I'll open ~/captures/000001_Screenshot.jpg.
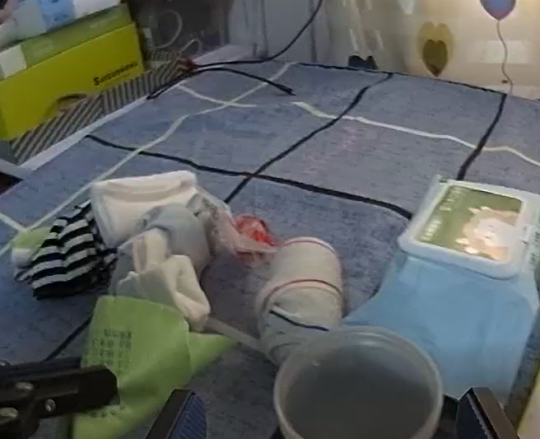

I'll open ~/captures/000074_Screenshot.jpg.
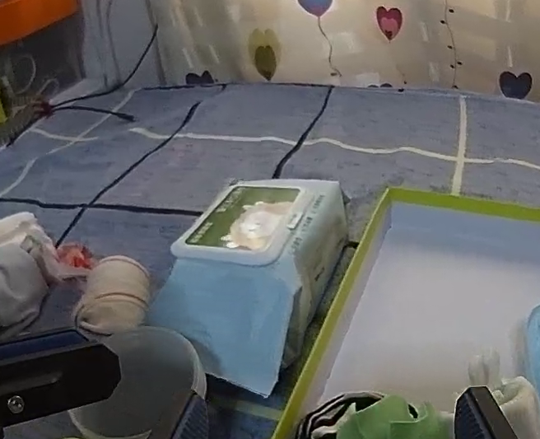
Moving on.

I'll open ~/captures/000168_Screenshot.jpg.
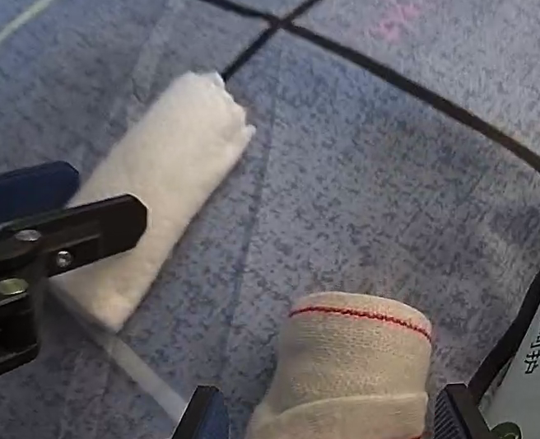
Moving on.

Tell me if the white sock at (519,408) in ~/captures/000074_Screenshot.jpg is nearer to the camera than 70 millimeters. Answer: no
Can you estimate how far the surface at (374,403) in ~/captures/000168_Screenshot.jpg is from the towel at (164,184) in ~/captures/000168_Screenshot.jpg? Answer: about 109 millimeters
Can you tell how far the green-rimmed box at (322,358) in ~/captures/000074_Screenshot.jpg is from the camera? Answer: about 266 millimeters
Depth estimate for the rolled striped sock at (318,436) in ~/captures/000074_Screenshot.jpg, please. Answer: about 217 millimeters
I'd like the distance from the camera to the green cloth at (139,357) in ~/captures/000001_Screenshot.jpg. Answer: about 222 millimeters
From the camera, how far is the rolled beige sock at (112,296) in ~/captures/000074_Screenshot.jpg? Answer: about 303 millimeters
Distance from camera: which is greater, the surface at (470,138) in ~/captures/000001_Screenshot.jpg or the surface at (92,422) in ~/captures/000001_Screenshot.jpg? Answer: the surface at (470,138) in ~/captures/000001_Screenshot.jpg
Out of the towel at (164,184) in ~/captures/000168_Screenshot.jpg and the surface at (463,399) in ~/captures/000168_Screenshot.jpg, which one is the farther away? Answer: the towel at (164,184) in ~/captures/000168_Screenshot.jpg
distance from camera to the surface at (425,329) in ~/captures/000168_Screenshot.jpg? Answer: about 133 millimeters
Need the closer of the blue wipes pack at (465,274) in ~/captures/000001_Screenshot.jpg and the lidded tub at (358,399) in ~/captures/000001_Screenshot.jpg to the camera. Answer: the lidded tub
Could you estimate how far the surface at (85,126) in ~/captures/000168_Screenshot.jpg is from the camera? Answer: about 226 millimeters
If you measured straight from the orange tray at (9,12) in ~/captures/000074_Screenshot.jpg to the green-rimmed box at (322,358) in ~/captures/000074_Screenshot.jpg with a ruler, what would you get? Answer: about 752 millimeters
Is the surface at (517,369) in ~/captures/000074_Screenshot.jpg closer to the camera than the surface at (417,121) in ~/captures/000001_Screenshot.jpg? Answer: yes
